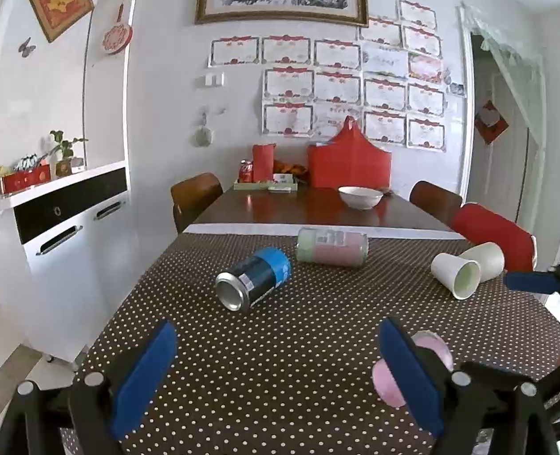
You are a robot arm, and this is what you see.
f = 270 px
Input: For this image, determine the depth of the surface at (250, 25). (Unit: m)
Output: 1.26 metres
Input: the depth at the surface at (77, 149)? (Unit: m)
Output: 1.37 metres
Input: How far is the surface at (104, 319) beyond the surface at (291, 316) as seen from the camera? (Unit: m)
Output: 0.87 metres
Input: what is distance of the surface at (253, 403) to the camera
(Unit: m)
Output: 0.24 metres
Input: Which is farther away in this picture, the surface at (108, 204) or the surface at (471, 265)?
Output: the surface at (108, 204)
Input: The surface at (250, 25) and the surface at (253, 403): distance? (Unit: m)
Output: 1.70 metres
